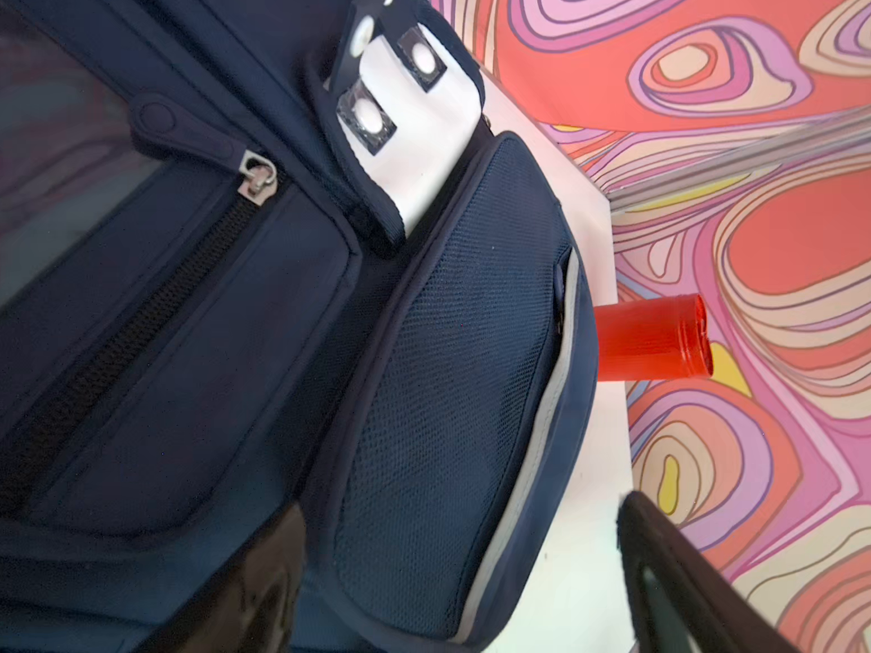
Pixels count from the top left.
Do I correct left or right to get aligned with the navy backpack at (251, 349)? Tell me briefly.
Should be left.
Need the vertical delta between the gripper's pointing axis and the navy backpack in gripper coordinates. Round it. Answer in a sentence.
I'd say 1 inch up.
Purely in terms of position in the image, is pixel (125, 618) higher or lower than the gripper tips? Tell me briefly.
Pixel (125, 618) is lower in the image.
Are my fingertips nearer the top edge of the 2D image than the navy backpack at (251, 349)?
No.
